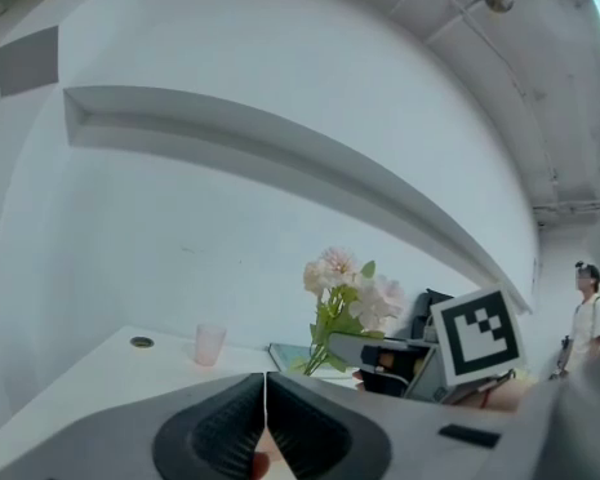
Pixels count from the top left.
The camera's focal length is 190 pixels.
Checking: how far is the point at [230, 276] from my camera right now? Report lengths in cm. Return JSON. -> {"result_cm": 58.9}
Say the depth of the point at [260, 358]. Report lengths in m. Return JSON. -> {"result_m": 0.530}
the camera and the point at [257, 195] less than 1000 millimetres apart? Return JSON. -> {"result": true}
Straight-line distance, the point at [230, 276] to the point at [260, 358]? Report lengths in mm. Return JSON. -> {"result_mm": 282}
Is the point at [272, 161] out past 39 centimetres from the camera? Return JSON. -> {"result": true}
